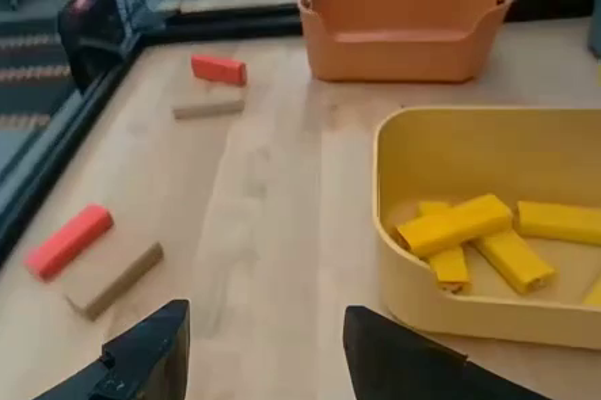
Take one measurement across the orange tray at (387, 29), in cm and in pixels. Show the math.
True size: about 18.4 cm
Edge pixels: (307, 40), (493, 40)
Size in pixels = 493 - 307 = 186 px
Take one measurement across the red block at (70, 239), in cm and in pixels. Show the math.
True size: about 7.8 cm
Edge pixels: (32, 273), (106, 209)
Size in pixels = sqrt((106 - 32)^2 + (273 - 209)^2) = 98 px
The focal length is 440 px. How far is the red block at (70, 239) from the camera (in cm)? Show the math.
Depth = focal length * true size / size in pixels = 440 * 7.8 / 98 = 35.0 cm
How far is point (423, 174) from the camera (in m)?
0.327
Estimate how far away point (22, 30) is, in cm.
326.1
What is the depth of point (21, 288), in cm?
34.4
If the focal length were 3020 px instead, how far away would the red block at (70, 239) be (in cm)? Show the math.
Depth = focal length * true size / size in pixels = 3020 * 7.8 / 98 = 240.4 cm
